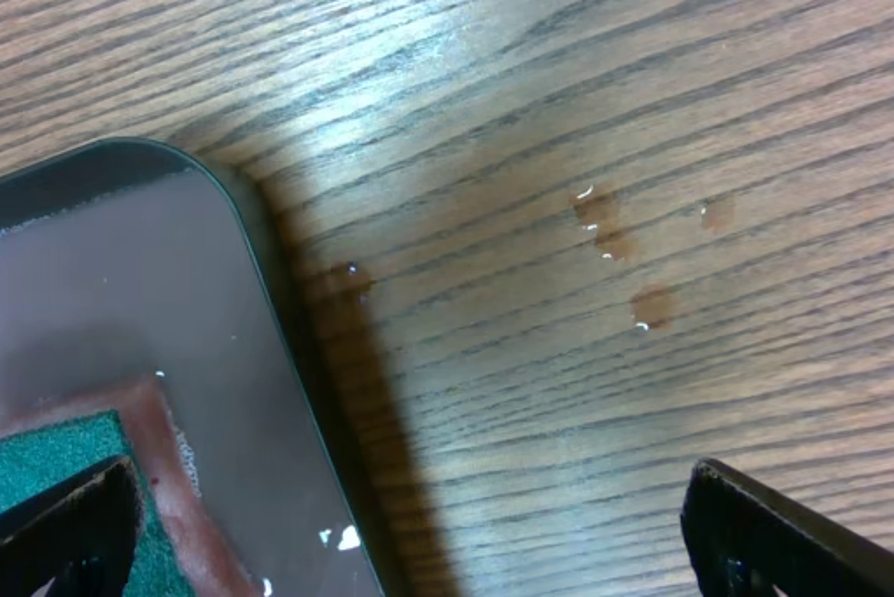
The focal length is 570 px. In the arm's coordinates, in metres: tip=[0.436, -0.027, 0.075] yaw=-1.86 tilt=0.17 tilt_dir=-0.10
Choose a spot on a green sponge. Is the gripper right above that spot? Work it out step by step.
Green sponge: at (16, 466)
Where the gripper would land: (419, 327)
Gap right in the image ≈ -0.120 m
Gap up in the image ≈ -0.040 m
Image right, in the arm's axes = (cos(yaw), sin(yaw)) = (cos(-1.86), sin(-1.86)) = (-0.285, -0.958)
Image up, in the arm's axes = (-sin(yaw), cos(yaw)) = (0.958, -0.285)
Move = gap right * image right + gap up * image up = -0.120 * (-0.285, -0.958) + (-0.040) * (0.958, -0.285) = (-0.004, 0.126) m
Goal = tip + move = (0.436, -0.027) + (-0.004, 0.126) = (0.432, 0.099) m
Distance to move = sqrt((-0.004)^2 + 0.126^2) = 0.126 m
Lined up (within 0.02 m)? 0.126 >= 0.02, so no
